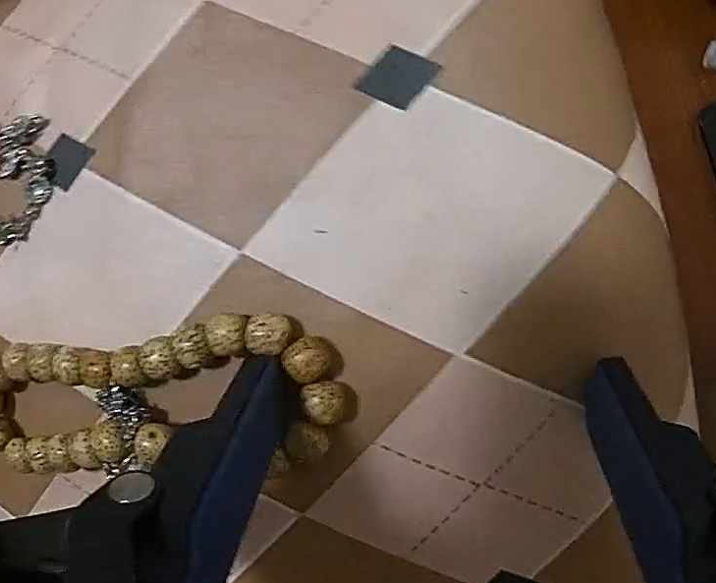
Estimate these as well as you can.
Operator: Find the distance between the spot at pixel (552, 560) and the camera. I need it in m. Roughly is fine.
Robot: ~0.12 m
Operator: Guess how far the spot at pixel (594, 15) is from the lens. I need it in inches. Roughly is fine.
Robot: ~5 in
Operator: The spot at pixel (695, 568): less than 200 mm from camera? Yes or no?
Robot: yes
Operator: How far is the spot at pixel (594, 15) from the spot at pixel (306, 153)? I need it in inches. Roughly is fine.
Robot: ~3 in
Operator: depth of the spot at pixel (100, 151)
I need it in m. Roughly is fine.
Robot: ~0.13 m
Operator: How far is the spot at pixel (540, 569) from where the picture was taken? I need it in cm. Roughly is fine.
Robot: ~12 cm
